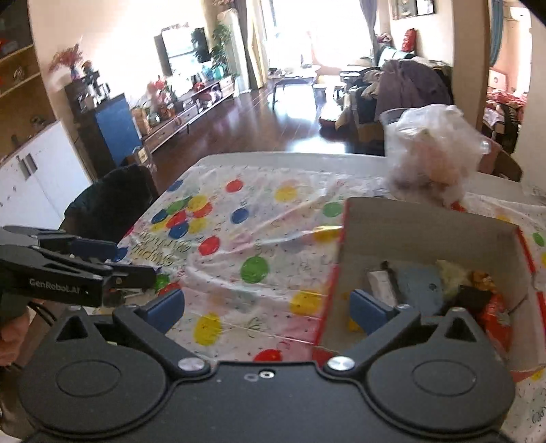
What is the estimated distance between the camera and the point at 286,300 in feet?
1.147

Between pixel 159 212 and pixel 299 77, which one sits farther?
pixel 299 77

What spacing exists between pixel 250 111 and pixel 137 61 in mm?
1798

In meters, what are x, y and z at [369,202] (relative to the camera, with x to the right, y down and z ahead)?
(0.135, -0.040, 0.319)

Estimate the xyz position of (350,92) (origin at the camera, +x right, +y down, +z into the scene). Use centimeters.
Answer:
(64.4, -110.0, 169.5)

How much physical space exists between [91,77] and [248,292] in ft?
8.550

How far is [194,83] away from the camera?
10.773ft

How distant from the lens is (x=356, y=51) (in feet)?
11.151

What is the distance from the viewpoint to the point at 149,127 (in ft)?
8.037

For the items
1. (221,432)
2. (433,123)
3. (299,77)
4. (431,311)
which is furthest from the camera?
(299,77)

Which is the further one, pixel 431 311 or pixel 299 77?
pixel 299 77

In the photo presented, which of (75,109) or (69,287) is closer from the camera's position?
(69,287)

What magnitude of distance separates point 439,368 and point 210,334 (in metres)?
0.321

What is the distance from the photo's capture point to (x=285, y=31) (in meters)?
3.509

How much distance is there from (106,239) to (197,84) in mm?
3428

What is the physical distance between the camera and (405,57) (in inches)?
79.82

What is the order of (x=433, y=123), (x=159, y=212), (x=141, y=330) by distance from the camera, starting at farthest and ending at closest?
1. (x=159, y=212)
2. (x=433, y=123)
3. (x=141, y=330)

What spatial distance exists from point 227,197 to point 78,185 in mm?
1822

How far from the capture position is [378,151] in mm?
1869

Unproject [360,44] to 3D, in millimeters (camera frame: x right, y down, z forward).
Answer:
(1600, -3254, 3280)

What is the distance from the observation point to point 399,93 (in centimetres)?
141.9

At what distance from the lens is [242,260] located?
415mm

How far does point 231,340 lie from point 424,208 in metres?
0.312
